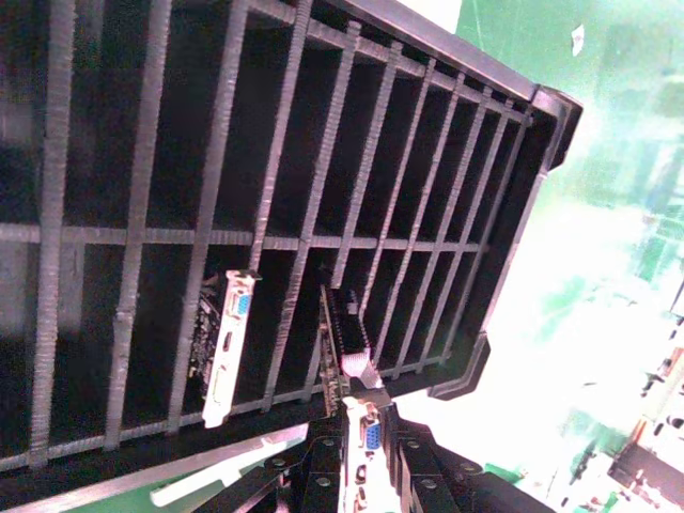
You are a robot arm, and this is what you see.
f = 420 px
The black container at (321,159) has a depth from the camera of 29.1 cm.
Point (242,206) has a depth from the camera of 28.6 cm.
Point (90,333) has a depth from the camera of 33.3 cm.
